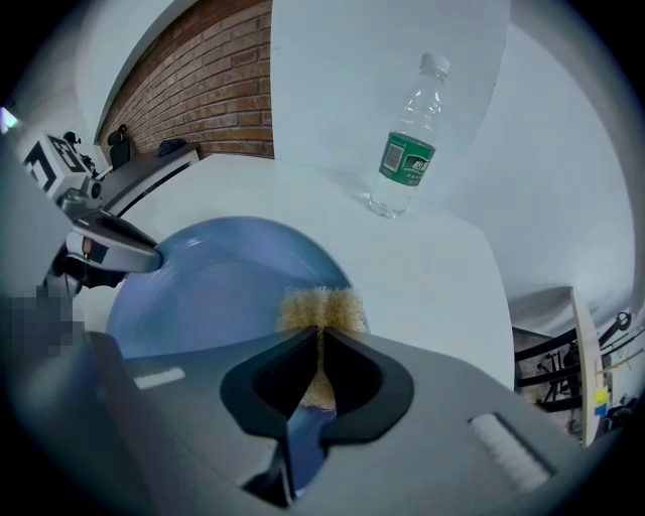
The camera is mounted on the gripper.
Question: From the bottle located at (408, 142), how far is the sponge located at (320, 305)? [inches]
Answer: 8.0 in

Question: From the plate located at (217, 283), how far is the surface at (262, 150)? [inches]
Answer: 23.6 in

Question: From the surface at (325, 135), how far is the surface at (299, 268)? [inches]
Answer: 11.3 in

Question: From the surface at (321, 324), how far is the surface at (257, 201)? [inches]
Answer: 8.7 in

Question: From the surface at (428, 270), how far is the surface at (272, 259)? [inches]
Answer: 7.7 in

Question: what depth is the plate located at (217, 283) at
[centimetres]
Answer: 14.2 cm

